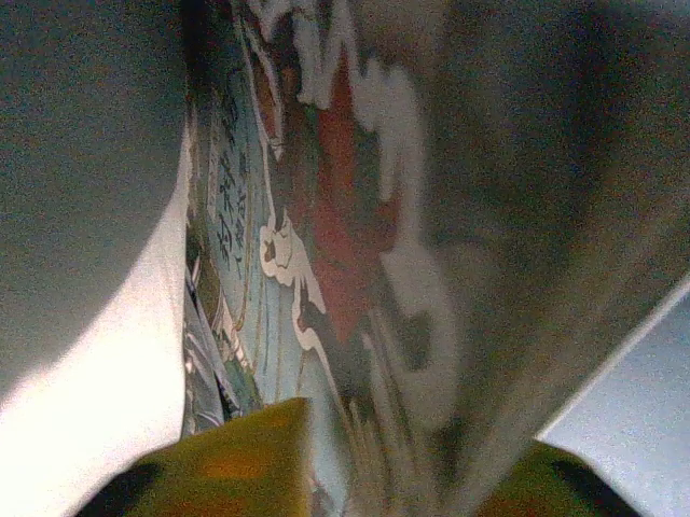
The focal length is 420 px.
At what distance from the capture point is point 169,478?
0.198ft

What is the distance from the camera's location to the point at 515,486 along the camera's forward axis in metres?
0.06

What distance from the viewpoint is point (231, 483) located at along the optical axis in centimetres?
6.2

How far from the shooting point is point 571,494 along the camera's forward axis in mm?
55

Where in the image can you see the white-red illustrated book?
(345,215)

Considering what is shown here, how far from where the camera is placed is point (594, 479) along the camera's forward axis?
0.06 meters

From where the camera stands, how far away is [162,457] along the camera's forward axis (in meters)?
0.07
